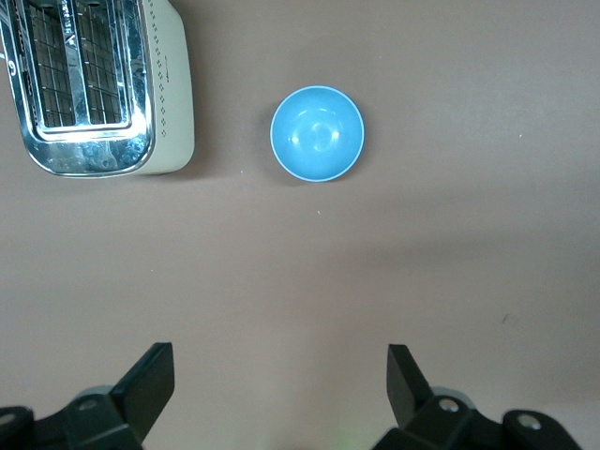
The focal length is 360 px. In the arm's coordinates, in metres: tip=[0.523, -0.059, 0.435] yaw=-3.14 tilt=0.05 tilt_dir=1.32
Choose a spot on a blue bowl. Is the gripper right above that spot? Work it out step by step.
Blue bowl: at (317, 127)
Going straight down, the gripper lands at: (300, 231)
Error right in the picture ≈ 0.031 m
Error up in the picture ≈ 0.164 m
Picture right, in the arm's axes = (cos(yaw), sin(yaw)) = (cos(-3.14), sin(-3.14)) = (-1.000, -0.002)
Picture up, in the arm's axes = (-sin(yaw), cos(yaw)) = (0.002, -1.000)
Move = error right × picture right + error up × picture up = 0.031 × (-1.000, -0.002) + 0.164 × (0.002, -1.000) = (-0.031, -0.164) m
New position = tip + move = (0.523, -0.059) + (-0.031, -0.164) = (0.492, -0.223) m
Distance to move = √((-0.031)² + (-0.164)²) = 0.167 m
Lined up (within 0.02 m)? 0.167 ≥ 0.02, so no
